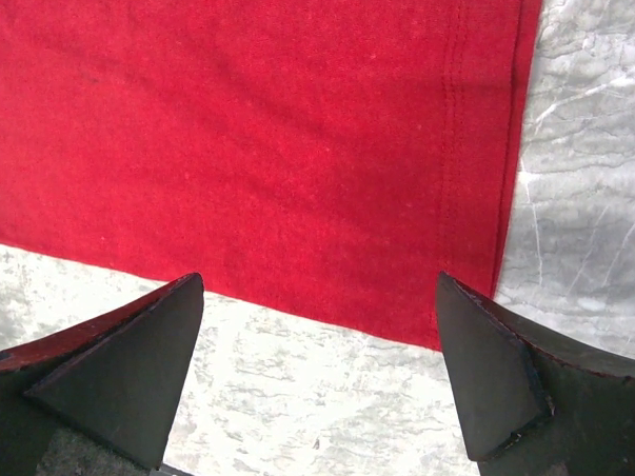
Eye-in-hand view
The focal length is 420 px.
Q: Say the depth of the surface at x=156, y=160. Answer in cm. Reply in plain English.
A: The image puts the surface at x=156, y=160 at a depth of 23.1 cm.
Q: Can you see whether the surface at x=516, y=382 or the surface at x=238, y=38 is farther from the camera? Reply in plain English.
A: In this photo, of the surface at x=516, y=382 and the surface at x=238, y=38, the more distant one is the surface at x=238, y=38.
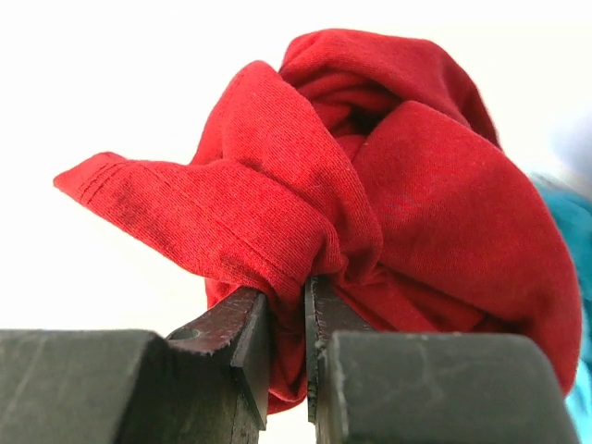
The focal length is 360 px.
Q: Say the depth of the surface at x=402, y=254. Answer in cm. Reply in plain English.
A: The image puts the surface at x=402, y=254 at a depth of 13.3 cm.
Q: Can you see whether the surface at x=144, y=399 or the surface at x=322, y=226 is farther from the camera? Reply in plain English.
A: In this photo, of the surface at x=144, y=399 and the surface at x=322, y=226, the more distant one is the surface at x=322, y=226.
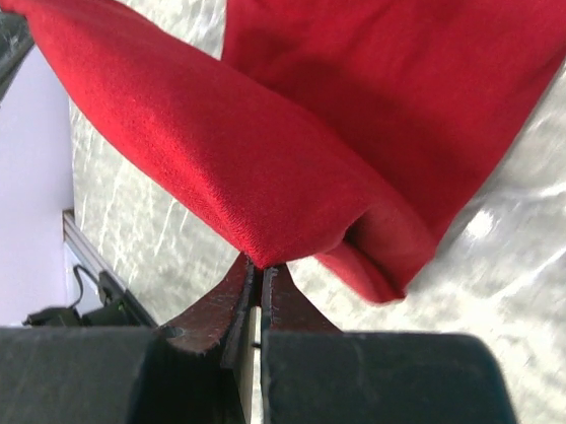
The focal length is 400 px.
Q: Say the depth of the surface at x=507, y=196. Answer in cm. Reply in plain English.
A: The image puts the surface at x=507, y=196 at a depth of 22.3 cm.
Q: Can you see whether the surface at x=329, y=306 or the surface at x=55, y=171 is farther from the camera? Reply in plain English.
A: In this photo, of the surface at x=329, y=306 and the surface at x=55, y=171, the more distant one is the surface at x=55, y=171.
